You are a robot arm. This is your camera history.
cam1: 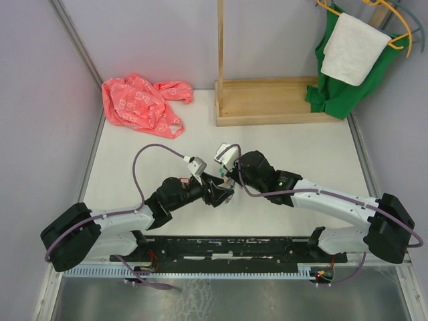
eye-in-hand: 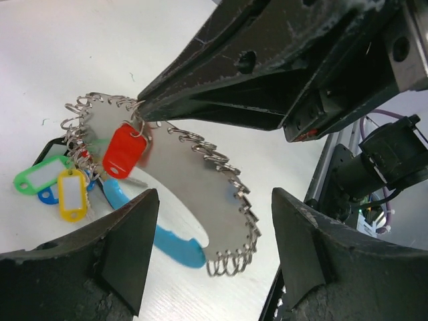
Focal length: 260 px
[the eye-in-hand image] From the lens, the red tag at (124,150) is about 171 millimetres away.
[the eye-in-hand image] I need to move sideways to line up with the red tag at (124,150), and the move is 59 millimetres to the left.
